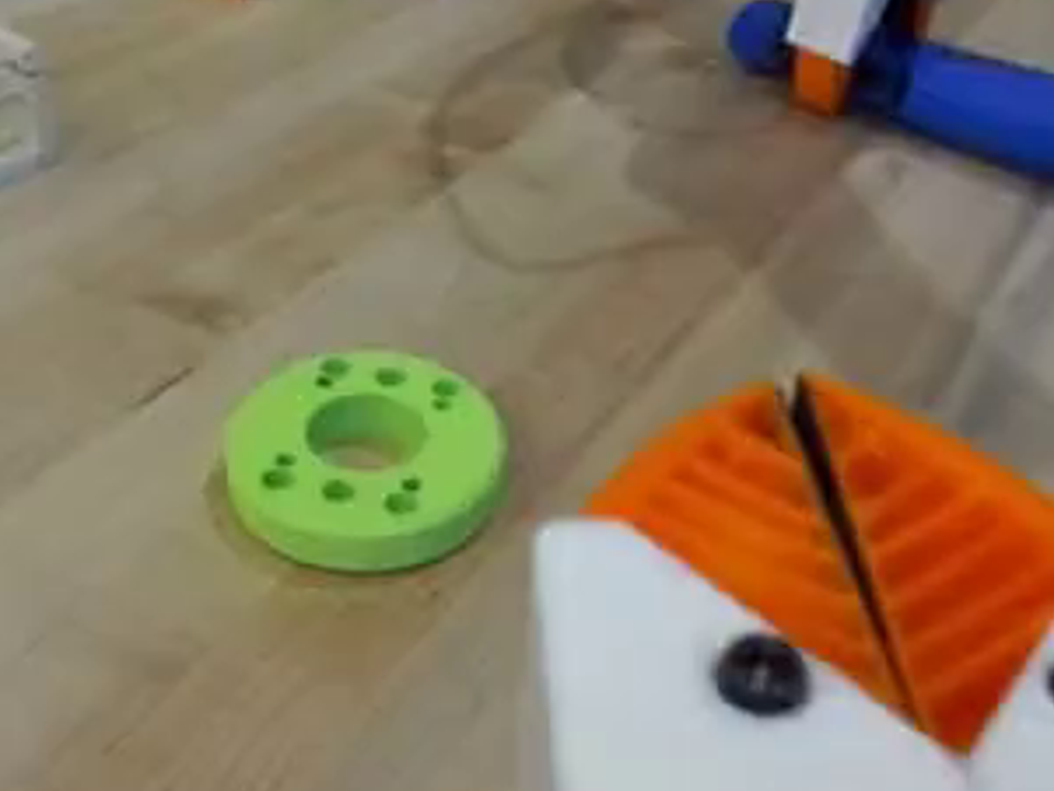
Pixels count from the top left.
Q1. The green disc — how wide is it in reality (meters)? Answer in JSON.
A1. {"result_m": 0.084}

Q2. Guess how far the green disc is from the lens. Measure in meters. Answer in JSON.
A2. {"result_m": 0.418}

